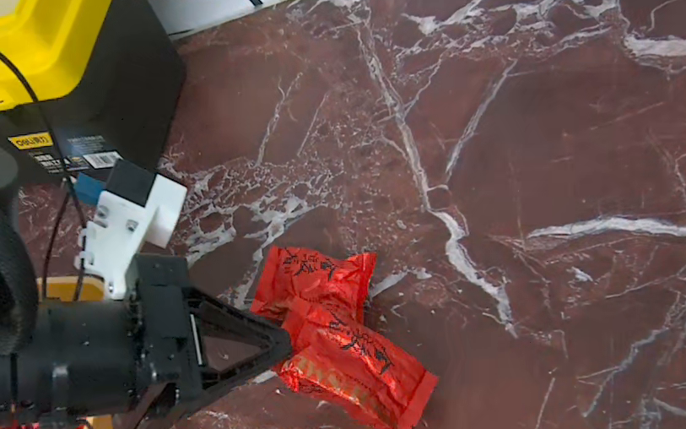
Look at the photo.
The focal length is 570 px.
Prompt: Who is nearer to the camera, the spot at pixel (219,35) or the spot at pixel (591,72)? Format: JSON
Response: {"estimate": "spot at pixel (591,72)"}

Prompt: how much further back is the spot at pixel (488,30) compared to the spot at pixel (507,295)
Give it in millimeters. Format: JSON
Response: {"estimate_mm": 136}

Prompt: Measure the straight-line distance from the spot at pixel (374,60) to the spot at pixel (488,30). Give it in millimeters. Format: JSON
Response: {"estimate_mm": 102}

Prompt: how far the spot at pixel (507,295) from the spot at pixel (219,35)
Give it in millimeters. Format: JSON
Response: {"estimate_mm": 430}

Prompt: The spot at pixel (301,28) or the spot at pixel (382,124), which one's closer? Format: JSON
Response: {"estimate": "spot at pixel (382,124)"}

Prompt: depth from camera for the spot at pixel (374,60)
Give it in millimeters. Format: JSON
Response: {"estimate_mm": 569}

